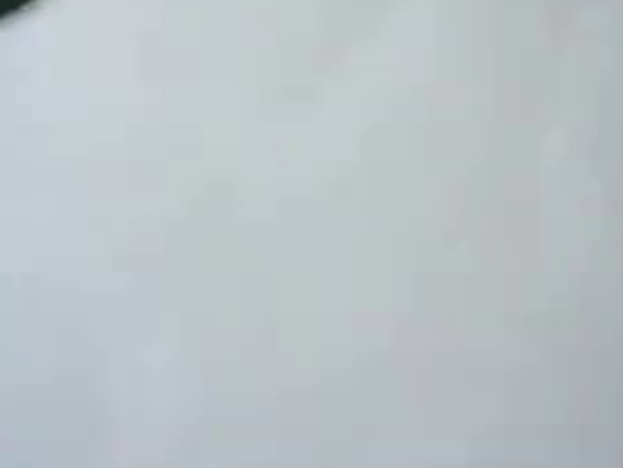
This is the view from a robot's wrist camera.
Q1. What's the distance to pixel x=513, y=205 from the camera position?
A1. approx. 22.8 cm

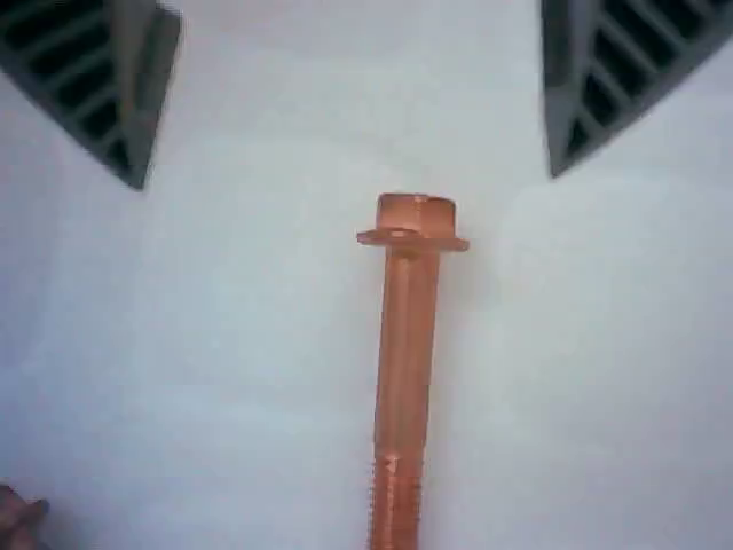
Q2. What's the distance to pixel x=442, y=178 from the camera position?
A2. approx. 23.0 cm

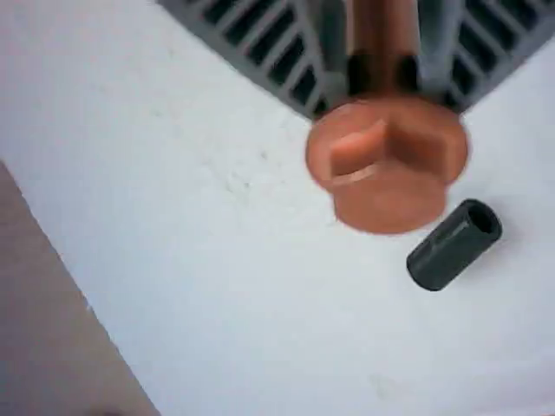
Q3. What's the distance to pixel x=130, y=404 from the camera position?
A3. approx. 22.4 cm

